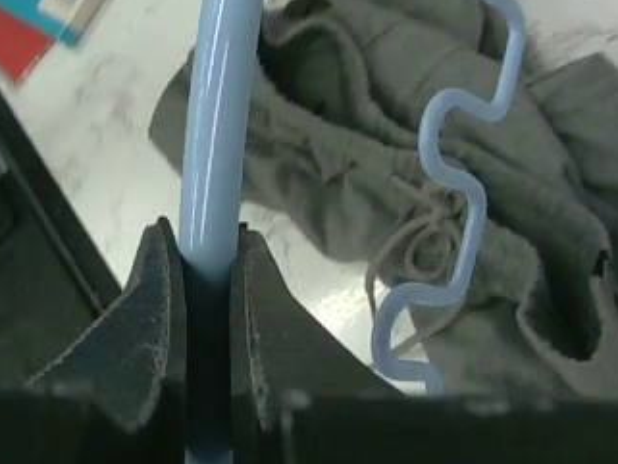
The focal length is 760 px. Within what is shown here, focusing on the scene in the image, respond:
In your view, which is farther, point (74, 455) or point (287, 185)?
point (287, 185)

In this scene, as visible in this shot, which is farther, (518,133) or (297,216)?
(297,216)

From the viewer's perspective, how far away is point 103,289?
53.8 cm

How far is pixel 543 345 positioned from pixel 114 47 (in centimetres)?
40.0

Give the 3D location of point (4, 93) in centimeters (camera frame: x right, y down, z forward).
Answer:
(-25.8, -11.6, 60.7)

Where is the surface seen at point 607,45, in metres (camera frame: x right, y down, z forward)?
(0.177, -0.112, 0.457)

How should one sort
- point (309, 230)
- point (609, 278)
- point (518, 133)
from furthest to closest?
point (309, 230), point (518, 133), point (609, 278)

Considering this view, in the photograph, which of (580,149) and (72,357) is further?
(580,149)

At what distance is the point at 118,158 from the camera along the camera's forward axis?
1.815 feet

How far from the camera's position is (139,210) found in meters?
0.537

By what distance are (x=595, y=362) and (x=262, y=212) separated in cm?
24.1

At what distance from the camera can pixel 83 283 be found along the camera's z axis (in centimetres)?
54.5

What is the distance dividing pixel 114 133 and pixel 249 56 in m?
0.466

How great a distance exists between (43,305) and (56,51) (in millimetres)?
212

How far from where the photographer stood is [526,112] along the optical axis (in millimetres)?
389

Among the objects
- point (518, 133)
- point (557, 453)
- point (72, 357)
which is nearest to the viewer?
point (557, 453)

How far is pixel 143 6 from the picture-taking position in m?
0.579

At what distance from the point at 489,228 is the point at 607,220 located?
6.1 cm

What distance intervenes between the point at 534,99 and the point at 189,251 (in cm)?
30.9

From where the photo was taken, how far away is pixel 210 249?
0.397ft

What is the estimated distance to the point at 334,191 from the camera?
0.470 m

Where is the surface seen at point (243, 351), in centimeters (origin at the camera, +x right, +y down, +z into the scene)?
(-0.8, 1.4, 9.0)

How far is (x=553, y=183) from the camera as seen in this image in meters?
0.387
